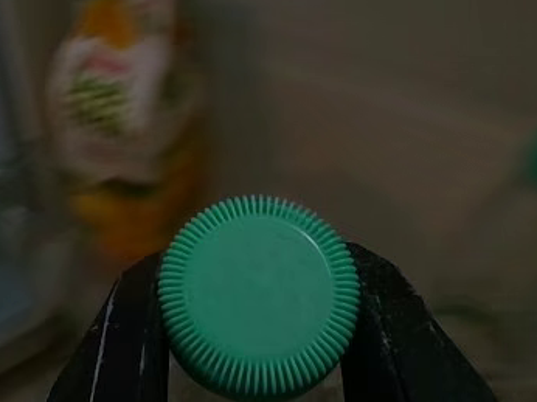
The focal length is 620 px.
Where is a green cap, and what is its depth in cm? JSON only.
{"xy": [256, 297], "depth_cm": 8.6}
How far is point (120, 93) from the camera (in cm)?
32.8
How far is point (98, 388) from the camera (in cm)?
7.5
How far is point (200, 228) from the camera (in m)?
0.09
